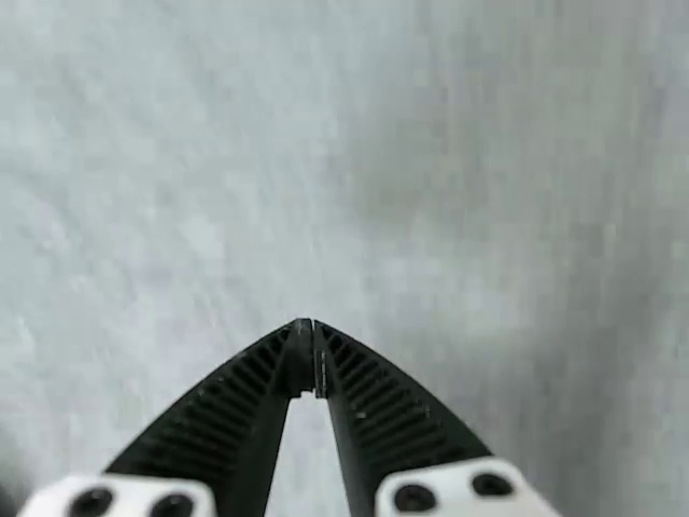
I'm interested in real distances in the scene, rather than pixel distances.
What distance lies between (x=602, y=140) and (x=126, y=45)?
158 mm

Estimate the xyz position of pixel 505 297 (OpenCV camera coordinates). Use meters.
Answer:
(0.059, 0.015, 0.166)

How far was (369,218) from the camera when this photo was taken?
0.166 m

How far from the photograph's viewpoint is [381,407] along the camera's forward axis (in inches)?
3.75

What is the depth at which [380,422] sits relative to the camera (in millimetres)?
92

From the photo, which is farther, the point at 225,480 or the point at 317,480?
the point at 317,480

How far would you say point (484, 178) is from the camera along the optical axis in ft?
0.521

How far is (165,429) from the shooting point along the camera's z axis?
90mm

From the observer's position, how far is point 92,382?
184mm

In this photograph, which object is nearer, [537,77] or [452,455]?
[452,455]

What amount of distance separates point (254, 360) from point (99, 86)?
115 mm

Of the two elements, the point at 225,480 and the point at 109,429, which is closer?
the point at 225,480

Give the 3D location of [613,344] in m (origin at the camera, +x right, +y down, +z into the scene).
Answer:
(0.097, 0.031, 0.169)

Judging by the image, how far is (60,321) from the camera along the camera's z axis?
0.182 meters

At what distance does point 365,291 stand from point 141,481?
0.348 ft

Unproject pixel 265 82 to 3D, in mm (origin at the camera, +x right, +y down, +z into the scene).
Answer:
(-21, -55, 159)

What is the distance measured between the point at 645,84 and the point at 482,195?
6.0 cm

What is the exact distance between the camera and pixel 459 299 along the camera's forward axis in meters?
0.168

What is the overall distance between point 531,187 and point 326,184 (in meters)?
0.066

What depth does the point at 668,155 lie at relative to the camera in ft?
0.517

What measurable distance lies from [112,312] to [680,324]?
0.653 feet
